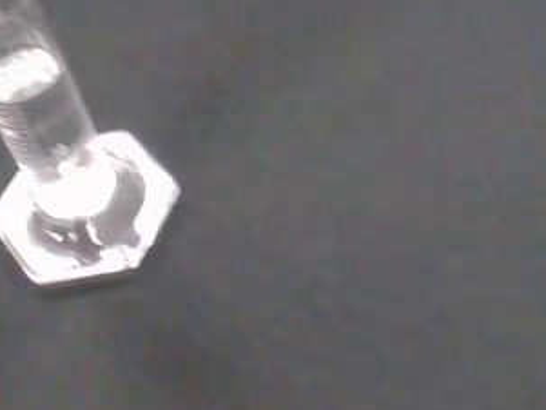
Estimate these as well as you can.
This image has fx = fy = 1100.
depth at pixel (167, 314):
345 mm
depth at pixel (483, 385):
315 mm
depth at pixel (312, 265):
348 mm
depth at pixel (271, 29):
413 mm
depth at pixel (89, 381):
336 mm
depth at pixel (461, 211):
351 mm
